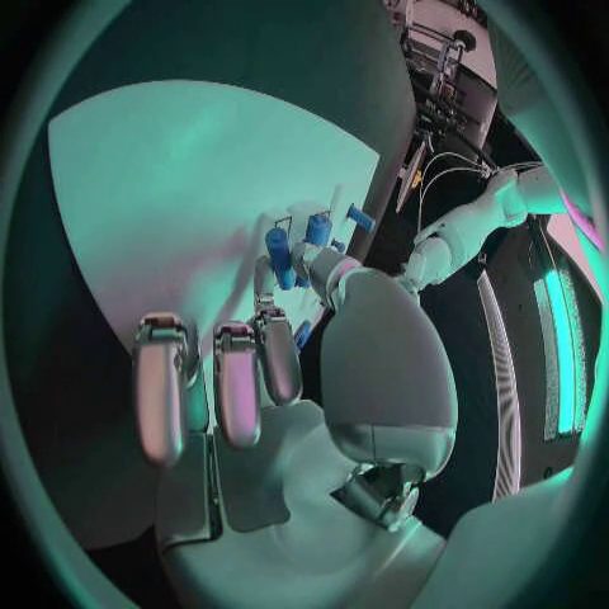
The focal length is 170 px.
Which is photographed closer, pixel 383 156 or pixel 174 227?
pixel 174 227

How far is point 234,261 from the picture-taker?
120 mm

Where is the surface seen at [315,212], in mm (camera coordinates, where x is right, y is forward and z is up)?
(14, 147, 67)

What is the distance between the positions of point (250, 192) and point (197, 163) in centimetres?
4.1

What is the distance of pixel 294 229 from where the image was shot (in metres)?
0.140

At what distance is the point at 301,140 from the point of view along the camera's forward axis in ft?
0.362

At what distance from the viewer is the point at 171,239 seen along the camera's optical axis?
2.84 inches

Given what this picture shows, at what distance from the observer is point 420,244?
1.118 feet

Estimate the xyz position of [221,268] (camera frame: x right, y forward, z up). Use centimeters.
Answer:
(-5.6, 11.3, 2.0)

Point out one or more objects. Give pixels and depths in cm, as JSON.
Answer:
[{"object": "board", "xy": [165, 190], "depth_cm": 5.8}]

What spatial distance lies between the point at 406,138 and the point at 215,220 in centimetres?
62.8

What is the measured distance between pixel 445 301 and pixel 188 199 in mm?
2043

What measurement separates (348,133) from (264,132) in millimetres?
124

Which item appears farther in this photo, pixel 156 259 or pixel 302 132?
pixel 302 132

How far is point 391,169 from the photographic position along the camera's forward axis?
0.396 metres

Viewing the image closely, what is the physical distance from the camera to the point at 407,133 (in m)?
0.373

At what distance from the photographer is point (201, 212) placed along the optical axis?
0.080 metres

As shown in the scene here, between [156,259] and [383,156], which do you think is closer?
[156,259]
